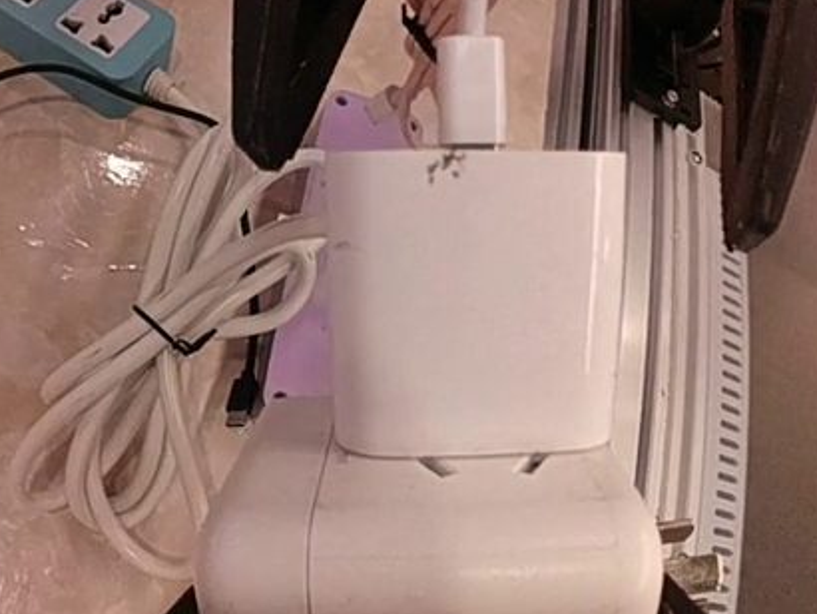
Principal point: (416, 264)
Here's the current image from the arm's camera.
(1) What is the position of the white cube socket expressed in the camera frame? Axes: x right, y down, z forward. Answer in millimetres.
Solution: [1, 36, 74]
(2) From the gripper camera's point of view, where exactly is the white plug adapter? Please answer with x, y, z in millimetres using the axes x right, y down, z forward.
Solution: [8, 5, 91]
